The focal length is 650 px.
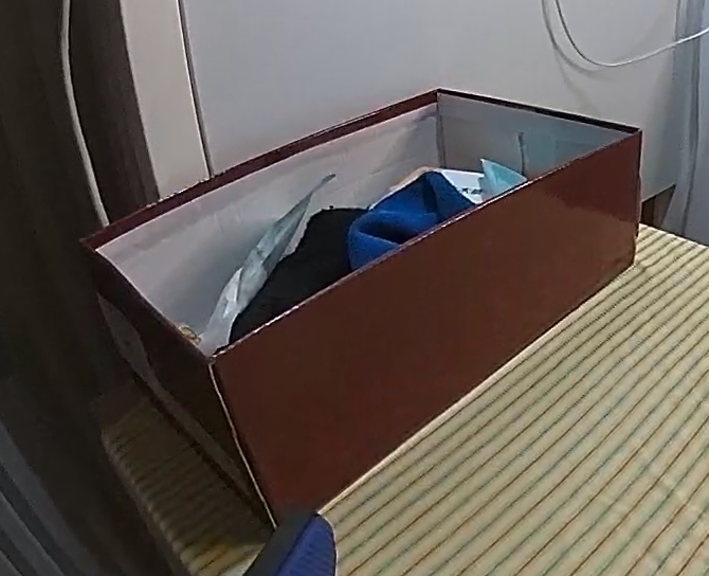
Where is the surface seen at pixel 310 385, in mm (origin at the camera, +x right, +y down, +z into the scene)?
(-19, 41, 273)

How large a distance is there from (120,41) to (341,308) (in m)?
0.220

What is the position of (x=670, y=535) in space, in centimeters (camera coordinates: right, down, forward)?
(13.3, 10.8, 24.1)

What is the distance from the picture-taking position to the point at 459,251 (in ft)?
1.016

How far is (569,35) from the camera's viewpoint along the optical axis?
568 millimetres

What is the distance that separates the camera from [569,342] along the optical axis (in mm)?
375

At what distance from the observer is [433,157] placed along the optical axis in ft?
1.736

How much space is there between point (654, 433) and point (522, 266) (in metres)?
0.115

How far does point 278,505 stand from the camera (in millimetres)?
283

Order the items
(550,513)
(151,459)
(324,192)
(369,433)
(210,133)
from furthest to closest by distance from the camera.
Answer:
(324,192), (210,133), (151,459), (369,433), (550,513)

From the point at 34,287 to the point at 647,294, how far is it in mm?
465

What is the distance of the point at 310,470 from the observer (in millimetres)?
288

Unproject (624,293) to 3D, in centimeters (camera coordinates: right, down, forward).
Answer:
(18.0, 0.2, 40.8)

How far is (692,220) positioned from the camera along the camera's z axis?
80.1cm

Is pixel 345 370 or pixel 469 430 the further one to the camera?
pixel 469 430

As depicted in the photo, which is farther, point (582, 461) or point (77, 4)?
point (77, 4)

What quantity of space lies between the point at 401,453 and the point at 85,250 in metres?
0.220

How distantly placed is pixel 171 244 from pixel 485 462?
0.788ft

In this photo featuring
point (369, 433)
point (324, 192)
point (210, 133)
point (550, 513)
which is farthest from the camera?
point (324, 192)

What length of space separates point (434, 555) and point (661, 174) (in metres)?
0.677

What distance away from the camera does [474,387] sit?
0.353m

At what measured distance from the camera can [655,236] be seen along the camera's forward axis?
0.463 m

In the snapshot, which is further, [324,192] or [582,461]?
[324,192]
